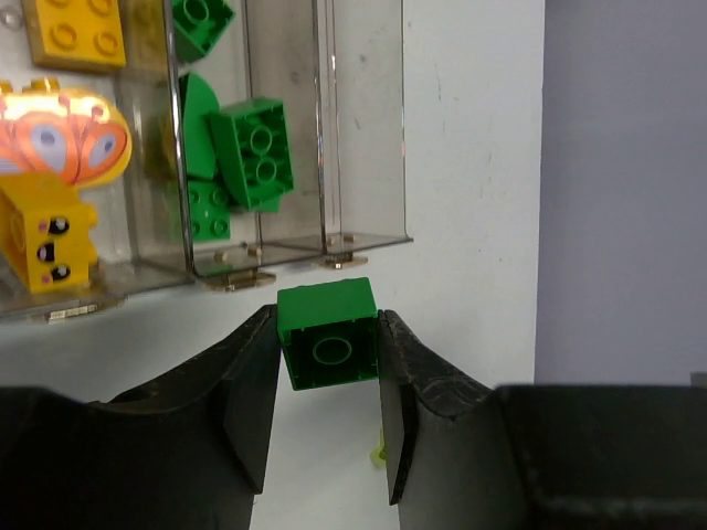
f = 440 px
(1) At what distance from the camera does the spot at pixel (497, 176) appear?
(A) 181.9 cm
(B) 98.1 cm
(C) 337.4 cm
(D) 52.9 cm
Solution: (D)
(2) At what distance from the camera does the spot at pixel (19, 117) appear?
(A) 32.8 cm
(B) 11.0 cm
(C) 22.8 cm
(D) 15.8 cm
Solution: (D)
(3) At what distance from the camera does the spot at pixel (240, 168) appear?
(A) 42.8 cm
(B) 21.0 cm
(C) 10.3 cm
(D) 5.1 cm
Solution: (B)
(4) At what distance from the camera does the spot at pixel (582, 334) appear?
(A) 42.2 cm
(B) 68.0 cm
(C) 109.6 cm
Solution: (B)
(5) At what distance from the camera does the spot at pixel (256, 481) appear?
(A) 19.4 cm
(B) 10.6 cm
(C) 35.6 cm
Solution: (B)
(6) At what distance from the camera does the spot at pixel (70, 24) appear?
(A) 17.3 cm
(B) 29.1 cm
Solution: (A)
